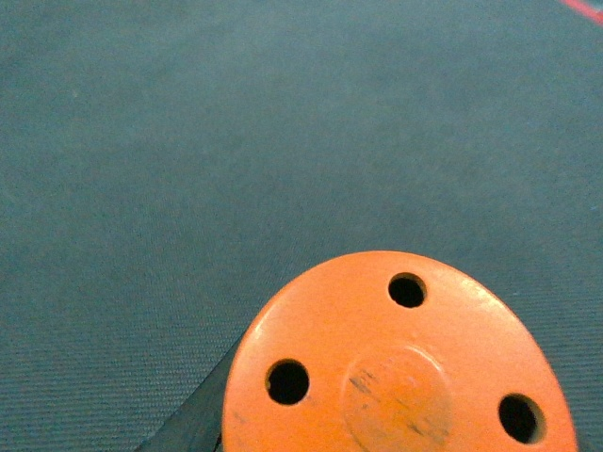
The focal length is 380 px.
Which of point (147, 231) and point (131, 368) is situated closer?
point (131, 368)

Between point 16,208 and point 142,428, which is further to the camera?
point 16,208

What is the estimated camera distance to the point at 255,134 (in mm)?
365

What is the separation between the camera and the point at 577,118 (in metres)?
0.337

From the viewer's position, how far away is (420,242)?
0.875ft

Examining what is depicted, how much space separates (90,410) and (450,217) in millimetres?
259

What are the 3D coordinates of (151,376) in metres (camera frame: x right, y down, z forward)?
(-0.084, 0.076, 0.203)

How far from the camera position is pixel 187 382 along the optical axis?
20.0cm

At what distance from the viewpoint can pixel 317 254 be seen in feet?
0.853

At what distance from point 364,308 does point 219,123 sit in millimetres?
292

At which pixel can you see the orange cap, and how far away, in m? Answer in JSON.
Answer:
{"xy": [400, 363], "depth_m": 0.068}

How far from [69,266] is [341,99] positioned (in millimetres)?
238

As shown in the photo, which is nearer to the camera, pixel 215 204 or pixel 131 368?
pixel 131 368

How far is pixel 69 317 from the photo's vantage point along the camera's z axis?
0.751ft

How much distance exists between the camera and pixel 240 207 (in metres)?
0.298

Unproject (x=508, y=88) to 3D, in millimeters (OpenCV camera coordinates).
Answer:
(169, -124, 316)

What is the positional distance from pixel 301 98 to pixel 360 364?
0.914ft

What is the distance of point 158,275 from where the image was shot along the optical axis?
0.821ft
